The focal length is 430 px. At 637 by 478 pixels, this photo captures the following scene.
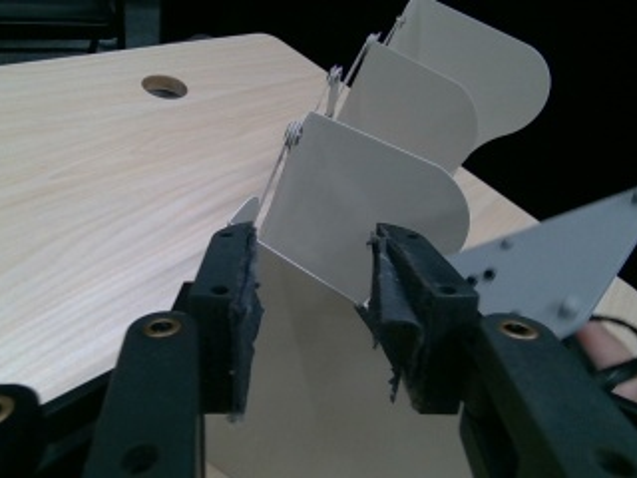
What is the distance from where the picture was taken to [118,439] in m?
0.048

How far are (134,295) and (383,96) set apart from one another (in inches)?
9.14

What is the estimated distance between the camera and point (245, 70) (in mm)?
549

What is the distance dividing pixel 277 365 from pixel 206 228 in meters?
0.183

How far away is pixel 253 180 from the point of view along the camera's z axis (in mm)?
404

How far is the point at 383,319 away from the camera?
81 mm

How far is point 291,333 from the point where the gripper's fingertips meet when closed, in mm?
70

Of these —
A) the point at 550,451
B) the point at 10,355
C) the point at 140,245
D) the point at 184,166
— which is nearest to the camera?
the point at 550,451

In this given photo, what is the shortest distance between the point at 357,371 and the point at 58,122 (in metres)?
0.353

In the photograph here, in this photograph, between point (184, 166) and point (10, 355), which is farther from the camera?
point (184, 166)

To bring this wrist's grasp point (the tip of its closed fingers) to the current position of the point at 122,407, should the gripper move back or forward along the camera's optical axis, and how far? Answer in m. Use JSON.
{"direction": "back", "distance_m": 0.062}

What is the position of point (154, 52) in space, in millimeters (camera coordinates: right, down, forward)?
(-199, -226, 505)

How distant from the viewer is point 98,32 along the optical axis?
3.244 feet

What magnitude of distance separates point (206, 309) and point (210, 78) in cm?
48.8

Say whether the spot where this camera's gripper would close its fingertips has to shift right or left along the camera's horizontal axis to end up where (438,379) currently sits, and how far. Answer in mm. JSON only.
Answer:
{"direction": "right", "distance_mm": 23}

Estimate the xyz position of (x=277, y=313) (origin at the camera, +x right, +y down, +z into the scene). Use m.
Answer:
(-0.016, 0.029, 0.170)

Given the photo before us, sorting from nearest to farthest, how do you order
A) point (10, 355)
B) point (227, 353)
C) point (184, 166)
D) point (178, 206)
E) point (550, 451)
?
point (550, 451) → point (227, 353) → point (10, 355) → point (178, 206) → point (184, 166)

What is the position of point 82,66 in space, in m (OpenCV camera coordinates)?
(-0.252, -0.184, 0.437)

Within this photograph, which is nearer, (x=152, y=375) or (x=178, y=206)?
(x=152, y=375)

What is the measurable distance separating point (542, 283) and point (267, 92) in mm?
435

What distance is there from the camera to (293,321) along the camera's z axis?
0.171 metres

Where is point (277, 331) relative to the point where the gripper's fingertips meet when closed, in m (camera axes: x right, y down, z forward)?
(-0.016, 0.030, 0.062)

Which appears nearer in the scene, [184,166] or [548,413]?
[548,413]

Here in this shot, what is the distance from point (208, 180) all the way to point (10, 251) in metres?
0.166

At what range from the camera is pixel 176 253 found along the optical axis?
31.6 cm

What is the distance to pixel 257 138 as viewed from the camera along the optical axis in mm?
453

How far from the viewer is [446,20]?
0.375 metres
